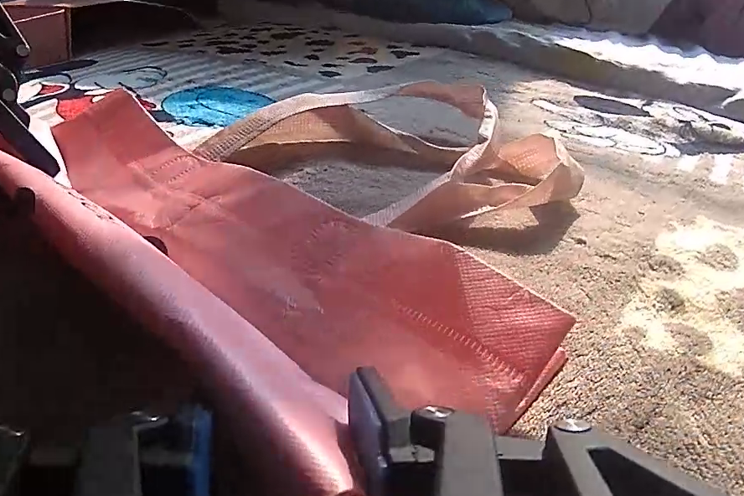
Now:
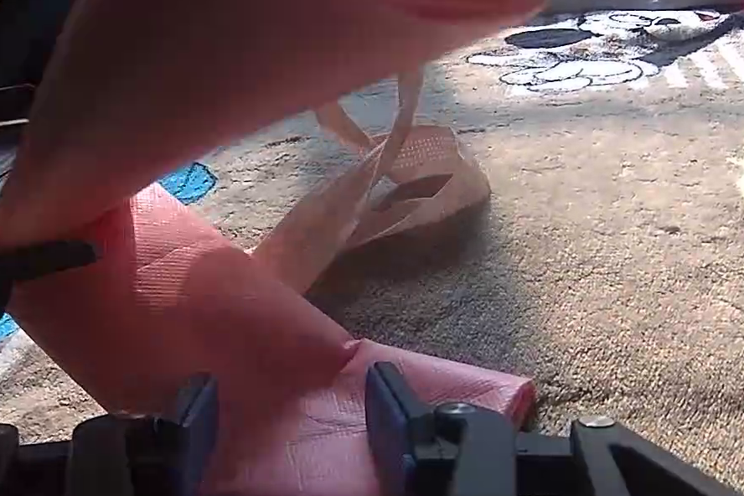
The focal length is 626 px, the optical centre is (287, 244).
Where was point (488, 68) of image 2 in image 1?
[543, 111]
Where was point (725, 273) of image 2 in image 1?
[597, 276]
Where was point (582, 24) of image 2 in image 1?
[646, 106]
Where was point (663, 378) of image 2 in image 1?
hidden
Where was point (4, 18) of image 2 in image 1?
out of view
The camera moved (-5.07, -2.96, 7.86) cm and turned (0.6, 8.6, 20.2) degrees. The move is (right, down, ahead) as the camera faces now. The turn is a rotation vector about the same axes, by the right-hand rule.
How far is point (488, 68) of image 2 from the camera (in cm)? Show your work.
In image 1: (543, 111)
Lens distortion: too large to triangulate
Depth ≈ 38.0 cm
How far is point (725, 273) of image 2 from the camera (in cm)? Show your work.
In image 1: (597, 276)
Lens distortion: too large to triangulate
Depth ≈ 15.6 cm
